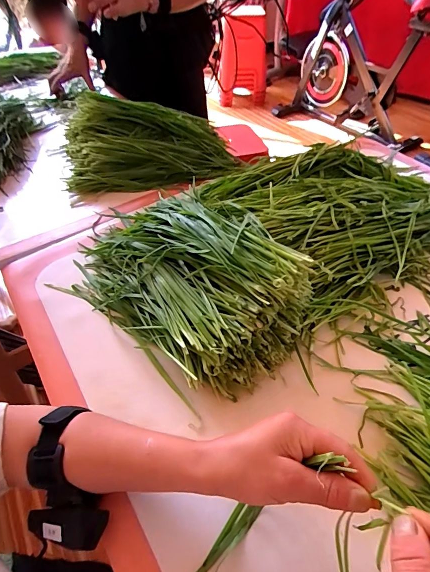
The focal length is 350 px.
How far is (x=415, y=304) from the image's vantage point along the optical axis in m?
0.464

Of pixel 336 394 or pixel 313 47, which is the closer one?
pixel 336 394

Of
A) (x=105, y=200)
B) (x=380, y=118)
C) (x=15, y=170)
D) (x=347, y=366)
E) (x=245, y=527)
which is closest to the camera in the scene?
(x=245, y=527)

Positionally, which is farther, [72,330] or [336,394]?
[72,330]

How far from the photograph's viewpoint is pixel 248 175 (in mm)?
583

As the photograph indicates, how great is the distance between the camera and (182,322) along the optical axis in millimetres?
373

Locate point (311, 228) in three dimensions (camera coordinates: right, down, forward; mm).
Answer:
(130, -76, 475)

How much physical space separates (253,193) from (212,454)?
402 mm

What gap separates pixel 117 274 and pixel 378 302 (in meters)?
0.353

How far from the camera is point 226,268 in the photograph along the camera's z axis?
375mm

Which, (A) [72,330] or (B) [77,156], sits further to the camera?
(B) [77,156]

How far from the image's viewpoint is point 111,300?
18.11 inches

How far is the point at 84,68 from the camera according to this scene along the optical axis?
3.160 ft

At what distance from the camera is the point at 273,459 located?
22.8 cm

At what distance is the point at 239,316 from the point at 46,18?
5.857 ft

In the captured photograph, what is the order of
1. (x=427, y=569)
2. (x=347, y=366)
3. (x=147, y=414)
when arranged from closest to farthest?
(x=427, y=569)
(x=147, y=414)
(x=347, y=366)

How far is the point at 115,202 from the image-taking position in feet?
2.122

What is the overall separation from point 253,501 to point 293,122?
2.720 meters

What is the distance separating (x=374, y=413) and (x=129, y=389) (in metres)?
0.266

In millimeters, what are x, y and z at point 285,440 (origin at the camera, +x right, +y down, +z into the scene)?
(49, 108, 232)

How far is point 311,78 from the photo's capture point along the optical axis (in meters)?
2.516

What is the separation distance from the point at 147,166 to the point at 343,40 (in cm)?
228.4

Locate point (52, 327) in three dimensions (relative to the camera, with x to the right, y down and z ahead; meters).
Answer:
(-0.212, 0.056, 0.451)
